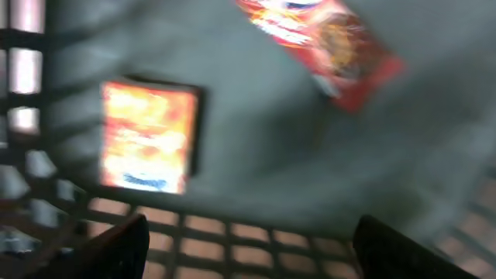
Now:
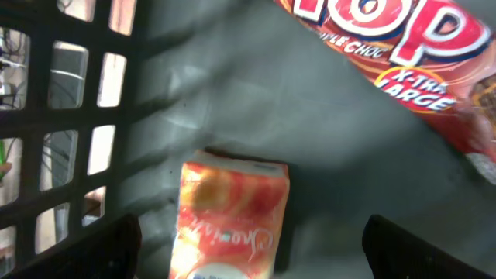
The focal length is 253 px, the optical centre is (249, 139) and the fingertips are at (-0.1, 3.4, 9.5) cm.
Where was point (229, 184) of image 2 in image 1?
[146, 97]
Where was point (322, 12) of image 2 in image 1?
out of view
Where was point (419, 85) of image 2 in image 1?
[286, 25]
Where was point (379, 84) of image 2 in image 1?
[259, 24]
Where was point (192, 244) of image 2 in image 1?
[119, 147]
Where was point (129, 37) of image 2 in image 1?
out of view
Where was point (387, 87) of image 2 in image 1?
[265, 26]
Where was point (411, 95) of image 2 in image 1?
[280, 33]
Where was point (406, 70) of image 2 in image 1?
[277, 13]
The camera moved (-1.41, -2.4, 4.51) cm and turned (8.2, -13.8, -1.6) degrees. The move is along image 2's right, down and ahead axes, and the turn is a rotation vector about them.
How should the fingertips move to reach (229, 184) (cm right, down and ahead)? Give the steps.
In image 1: (146, 97)
Lens distortion: small
With the camera's turn undone = (146, 97) rotated by (-8.2, 13.8, 1.6) degrees = (213, 133)
Disparity in y = 133 - 184 = -51 px
Pixels from centre = 133 - 139 = -6 px
Depth = (focal length * move down - pixels from centre * move ahead) / disparity = (253 * (-2.4) - (-6) * 4.51) / (-51) = (-607.2 - (-27.06)) / (-51) = -580.14 / (-51) = 11.4 cm
Right of the camera = (x - centre x) * depth / focal length = (229 - 249) * 11.4 / 253 = -0.9 cm
Down from the camera = (y - centre y) * depth / focal length = (184 - 139) * 11.4 / 253 = 2.0 cm
From the fingertips = (right, down, depth) - fingertips = (-0.9, 2.0, 11.4) - (-0.1, 3.4, 9.5) = (-0.8, -1.4, 1.9) cm
If I closed now, would that point be between the fingertips? no
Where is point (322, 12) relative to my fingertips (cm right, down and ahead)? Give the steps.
In image 1: out of view, so can't triangulate
Depth ≈ 10.8 cm
Right of the camera = (x - centre x) * depth / focal length = (322 - 249) * 10.8 / 253 = 3.1 cm
Down from the camera = (y - centre y) * depth / focal length = (12 - 139) * 10.8 / 253 = -5.4 cm
From the fingertips = (right, down, depth) - fingertips = (3.1, -5.4, 10.8) - (-0.1, 3.4, 9.5) = (3.2, -8.8, 1.3) cm
If I closed now, would that point be between the fingertips? no
